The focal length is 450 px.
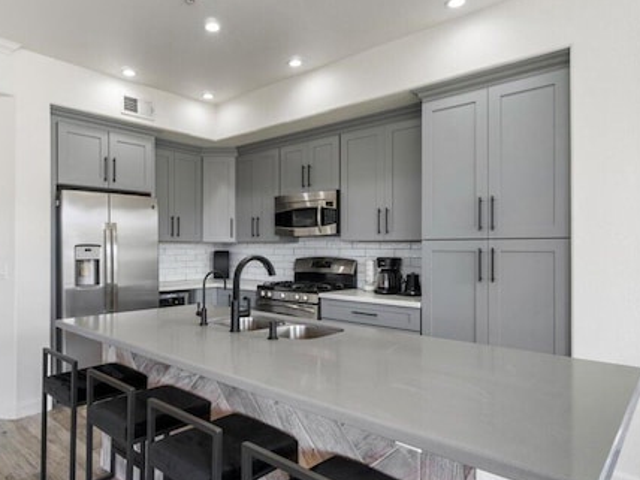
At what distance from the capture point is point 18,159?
10.5 ft

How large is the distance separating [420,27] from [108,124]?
270cm

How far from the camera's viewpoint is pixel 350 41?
341 cm

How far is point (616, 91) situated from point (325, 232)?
2.27 metres

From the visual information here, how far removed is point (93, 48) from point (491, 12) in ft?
9.26

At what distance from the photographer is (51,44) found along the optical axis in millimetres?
3191

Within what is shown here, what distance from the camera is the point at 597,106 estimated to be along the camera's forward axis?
106 inches

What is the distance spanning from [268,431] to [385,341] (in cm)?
64

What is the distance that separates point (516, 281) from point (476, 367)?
161 centimetres

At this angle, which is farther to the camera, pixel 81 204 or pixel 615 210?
pixel 81 204

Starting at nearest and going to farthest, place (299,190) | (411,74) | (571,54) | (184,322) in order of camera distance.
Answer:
(184,322)
(571,54)
(411,74)
(299,190)

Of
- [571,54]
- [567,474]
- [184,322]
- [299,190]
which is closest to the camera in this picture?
[567,474]

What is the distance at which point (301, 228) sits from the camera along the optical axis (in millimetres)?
4331

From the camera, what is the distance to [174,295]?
444 cm

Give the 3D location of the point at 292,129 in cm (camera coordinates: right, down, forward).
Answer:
(-29, -106, 435)

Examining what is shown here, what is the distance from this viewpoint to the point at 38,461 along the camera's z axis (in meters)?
2.51

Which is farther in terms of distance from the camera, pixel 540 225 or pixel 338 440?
pixel 540 225

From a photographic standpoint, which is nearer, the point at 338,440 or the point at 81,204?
the point at 338,440

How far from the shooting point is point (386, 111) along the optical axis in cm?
386

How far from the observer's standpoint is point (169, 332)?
1.98 meters

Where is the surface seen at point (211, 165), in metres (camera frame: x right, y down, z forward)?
(-1.25, -0.84, 4.98)

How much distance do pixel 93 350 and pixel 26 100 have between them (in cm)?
212

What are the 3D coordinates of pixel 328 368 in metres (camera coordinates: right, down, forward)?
(0.02, 0.42, 1.46)
